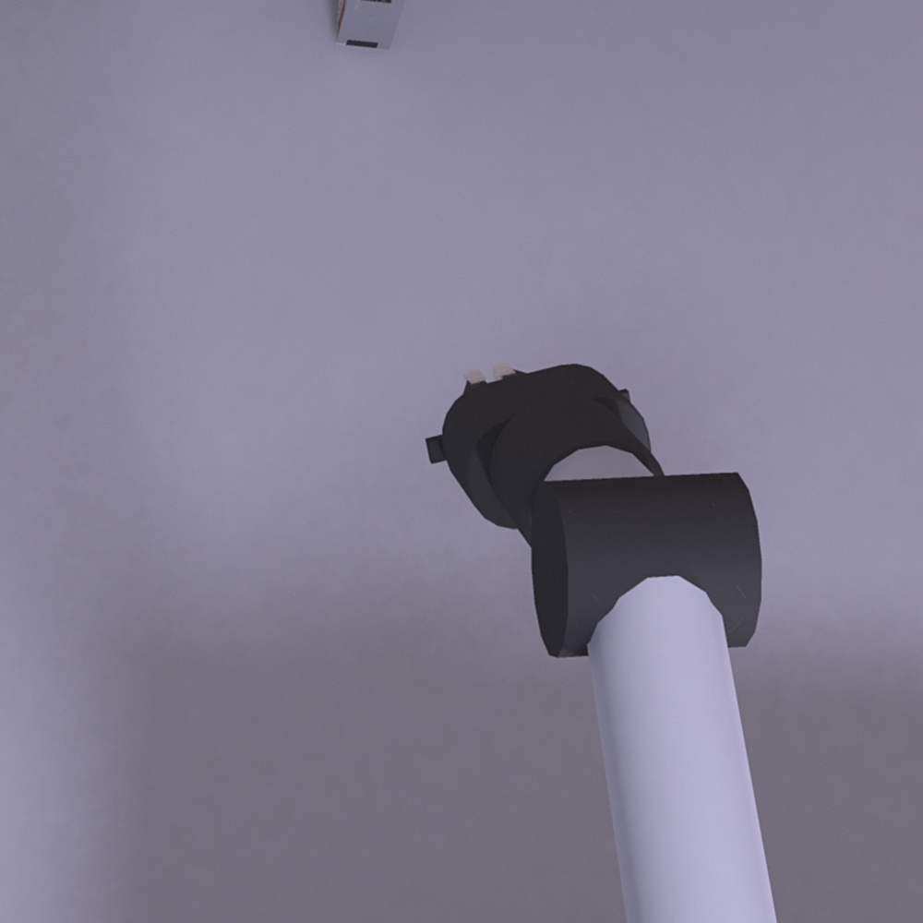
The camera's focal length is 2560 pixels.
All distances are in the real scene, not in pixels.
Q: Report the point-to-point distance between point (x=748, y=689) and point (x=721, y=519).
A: Looks like 145 centimeters.
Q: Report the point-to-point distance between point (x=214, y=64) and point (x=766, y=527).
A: Looks like 69 centimeters.
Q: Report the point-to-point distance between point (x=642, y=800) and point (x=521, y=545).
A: Looks like 148 centimeters.
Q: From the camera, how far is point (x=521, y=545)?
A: The camera is 240 centimeters from point (x=521, y=545).
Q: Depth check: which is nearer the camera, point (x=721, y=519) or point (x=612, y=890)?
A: Pretty sure it's point (x=721, y=519).
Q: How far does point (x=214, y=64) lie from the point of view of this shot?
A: 247 centimeters, roughly.
